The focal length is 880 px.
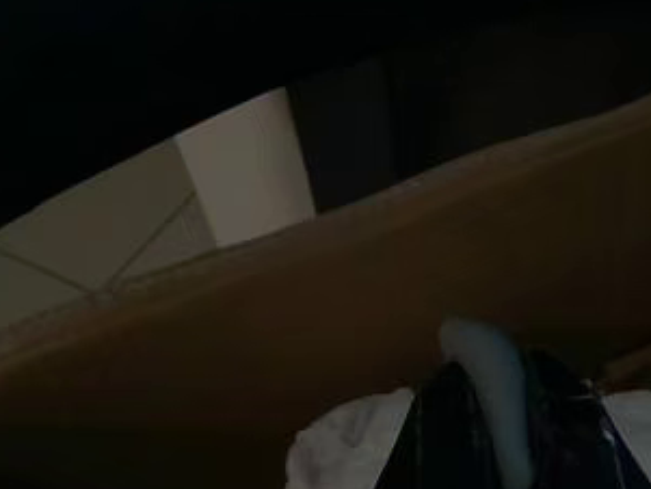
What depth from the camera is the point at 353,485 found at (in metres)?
0.302

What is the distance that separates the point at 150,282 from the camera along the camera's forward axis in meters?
0.322

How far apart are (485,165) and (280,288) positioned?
3.57 inches

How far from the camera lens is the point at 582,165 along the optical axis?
1.141 feet

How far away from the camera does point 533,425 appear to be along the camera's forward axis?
0.269ft

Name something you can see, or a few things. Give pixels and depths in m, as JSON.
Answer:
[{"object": "small pale whitish scrap", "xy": [485, 373], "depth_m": 0.087}]

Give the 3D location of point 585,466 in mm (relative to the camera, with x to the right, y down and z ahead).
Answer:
(23, 19, 75)

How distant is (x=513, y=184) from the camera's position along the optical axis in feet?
1.118

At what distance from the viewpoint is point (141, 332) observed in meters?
0.325

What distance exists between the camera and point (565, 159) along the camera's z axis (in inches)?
13.48

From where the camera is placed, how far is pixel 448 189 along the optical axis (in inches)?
13.18

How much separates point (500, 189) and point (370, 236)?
0.179ft

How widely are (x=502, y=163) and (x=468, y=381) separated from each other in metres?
0.260

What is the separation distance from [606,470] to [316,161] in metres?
0.666

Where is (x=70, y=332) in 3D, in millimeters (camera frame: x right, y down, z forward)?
(-87, 30, 319)
